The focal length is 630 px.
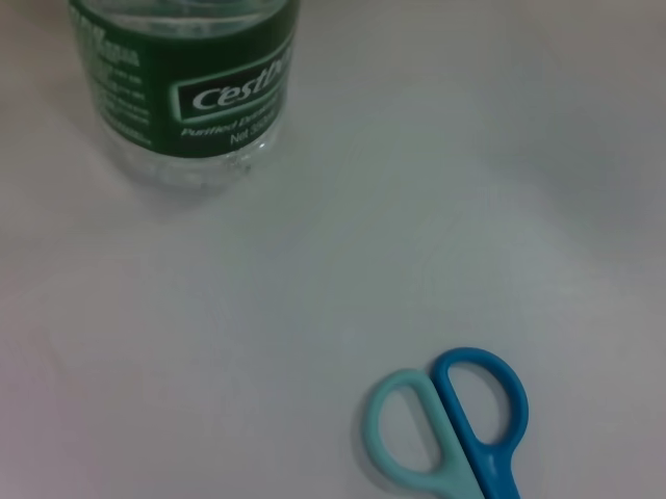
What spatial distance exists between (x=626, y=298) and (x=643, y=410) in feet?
0.123

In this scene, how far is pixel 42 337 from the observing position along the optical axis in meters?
0.188

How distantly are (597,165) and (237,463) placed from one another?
6.55 inches

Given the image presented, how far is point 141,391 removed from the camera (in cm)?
18.7

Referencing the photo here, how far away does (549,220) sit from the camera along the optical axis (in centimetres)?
22.7

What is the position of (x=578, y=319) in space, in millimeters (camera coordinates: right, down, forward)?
(85, 23, 216)

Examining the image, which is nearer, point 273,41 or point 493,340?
point 273,41

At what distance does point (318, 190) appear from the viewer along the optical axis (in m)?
0.218

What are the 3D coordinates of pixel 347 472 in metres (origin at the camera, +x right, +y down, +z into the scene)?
(0.006, 0.065, 0.187)

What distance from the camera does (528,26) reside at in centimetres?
25.7

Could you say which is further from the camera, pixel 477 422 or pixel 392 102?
pixel 392 102

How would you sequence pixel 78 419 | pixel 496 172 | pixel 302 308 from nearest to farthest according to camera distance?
1. pixel 78 419
2. pixel 302 308
3. pixel 496 172

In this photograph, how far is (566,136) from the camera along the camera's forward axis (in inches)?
9.48

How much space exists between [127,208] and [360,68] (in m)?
0.100

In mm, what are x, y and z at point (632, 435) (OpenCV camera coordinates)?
(98, 59, 205)

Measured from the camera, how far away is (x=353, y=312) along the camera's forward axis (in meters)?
0.205

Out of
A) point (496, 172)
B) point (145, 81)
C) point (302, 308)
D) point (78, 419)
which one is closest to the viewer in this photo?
point (145, 81)

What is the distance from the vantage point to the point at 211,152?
18.4 centimetres

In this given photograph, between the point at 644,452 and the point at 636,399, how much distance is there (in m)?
0.017

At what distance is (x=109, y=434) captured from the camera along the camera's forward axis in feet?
0.596

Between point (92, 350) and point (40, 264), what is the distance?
1.25 inches

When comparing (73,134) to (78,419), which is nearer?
(78,419)

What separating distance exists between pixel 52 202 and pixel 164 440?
0.272 ft
